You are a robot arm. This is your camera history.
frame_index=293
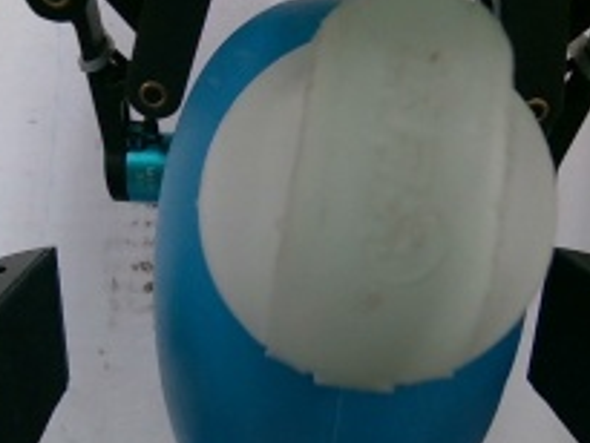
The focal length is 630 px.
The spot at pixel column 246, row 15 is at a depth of 14 inches.
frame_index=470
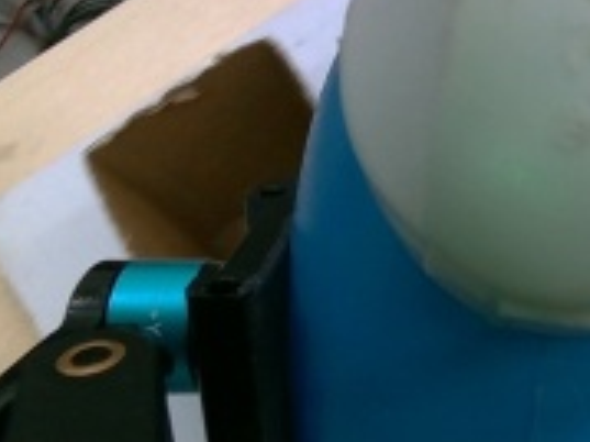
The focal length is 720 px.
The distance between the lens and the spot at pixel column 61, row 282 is 20 inches.
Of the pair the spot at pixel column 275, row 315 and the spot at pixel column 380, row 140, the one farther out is the spot at pixel column 275, row 315.
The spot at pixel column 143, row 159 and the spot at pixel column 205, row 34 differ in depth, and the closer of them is the spot at pixel column 143, row 159.
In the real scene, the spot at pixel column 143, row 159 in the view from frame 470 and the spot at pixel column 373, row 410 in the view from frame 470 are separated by 14 inches, point to point.
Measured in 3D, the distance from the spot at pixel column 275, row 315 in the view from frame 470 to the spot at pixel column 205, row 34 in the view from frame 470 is 18 inches.
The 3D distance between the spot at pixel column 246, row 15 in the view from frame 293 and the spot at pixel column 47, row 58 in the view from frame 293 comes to 4 inches.
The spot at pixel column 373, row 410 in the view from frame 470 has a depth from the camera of 3 inches.
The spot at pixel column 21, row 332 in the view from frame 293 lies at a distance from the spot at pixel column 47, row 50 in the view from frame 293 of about 12 inches.
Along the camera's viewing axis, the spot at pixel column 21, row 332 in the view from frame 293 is 3 inches out.
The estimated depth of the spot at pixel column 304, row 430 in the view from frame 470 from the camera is 4 inches.
